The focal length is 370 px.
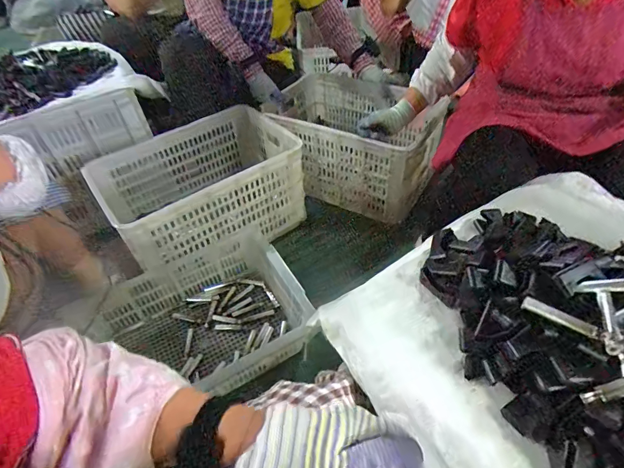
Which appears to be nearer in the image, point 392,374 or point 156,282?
point 392,374

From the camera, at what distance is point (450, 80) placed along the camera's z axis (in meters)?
0.985

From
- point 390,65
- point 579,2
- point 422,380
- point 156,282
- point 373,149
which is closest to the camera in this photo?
point 422,380

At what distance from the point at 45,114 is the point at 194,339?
732 millimetres

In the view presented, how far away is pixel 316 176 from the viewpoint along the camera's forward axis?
1251 millimetres

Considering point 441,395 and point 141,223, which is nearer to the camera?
point 441,395

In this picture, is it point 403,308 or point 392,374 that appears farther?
point 403,308

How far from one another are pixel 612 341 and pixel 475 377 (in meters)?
0.134

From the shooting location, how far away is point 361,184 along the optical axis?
3.935ft

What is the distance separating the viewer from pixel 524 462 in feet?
1.177

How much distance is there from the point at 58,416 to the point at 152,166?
0.982m

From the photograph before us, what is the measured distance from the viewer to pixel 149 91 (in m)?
1.169

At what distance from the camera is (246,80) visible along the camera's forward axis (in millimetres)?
1633

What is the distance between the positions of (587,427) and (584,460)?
1.13 inches

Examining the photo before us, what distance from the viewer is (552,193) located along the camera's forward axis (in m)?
0.632

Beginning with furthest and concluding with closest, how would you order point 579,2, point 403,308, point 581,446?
point 579,2 > point 403,308 > point 581,446

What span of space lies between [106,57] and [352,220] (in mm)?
922

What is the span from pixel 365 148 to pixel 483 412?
32.34 inches

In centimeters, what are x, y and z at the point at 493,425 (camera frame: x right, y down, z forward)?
(18.8, 19.9, 38.5)

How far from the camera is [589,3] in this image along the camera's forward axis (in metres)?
0.711

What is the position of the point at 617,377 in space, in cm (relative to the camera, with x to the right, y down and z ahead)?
(28.8, 13.5, 34.9)

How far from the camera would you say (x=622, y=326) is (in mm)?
378

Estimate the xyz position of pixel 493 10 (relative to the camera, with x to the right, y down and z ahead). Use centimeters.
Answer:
(39.2, -48.3, 80.2)
